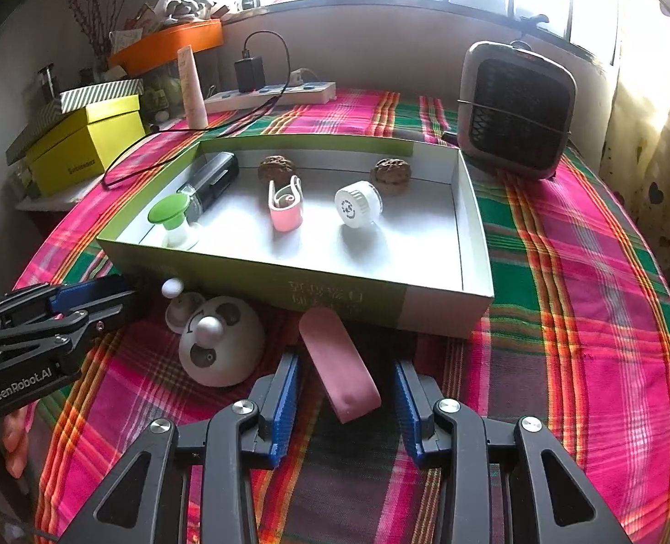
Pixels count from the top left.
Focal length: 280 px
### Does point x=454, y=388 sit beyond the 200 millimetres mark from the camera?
Nope

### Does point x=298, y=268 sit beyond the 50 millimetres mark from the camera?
Yep

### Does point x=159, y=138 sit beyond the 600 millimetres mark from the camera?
Nope

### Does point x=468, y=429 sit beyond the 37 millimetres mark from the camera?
Yep

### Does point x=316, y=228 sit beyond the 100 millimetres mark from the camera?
Yep

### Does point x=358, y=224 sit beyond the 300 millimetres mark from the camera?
Nope

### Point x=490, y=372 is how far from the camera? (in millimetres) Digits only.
116

